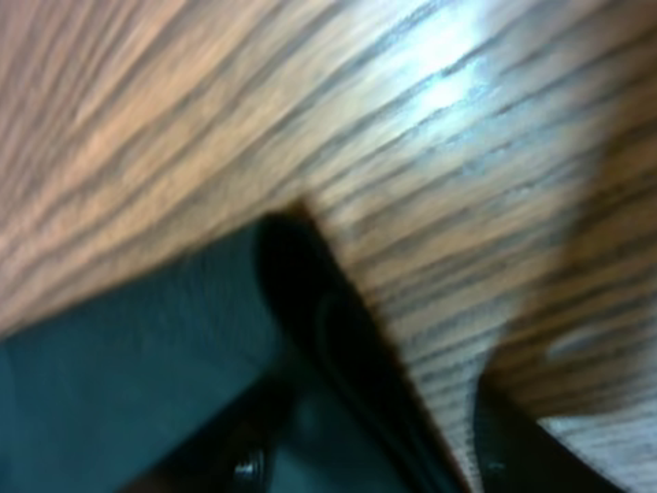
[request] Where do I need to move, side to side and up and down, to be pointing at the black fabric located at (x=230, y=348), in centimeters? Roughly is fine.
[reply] 3 centimeters to the left and 1 centimeter up
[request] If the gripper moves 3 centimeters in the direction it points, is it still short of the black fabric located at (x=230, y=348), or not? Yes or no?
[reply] No
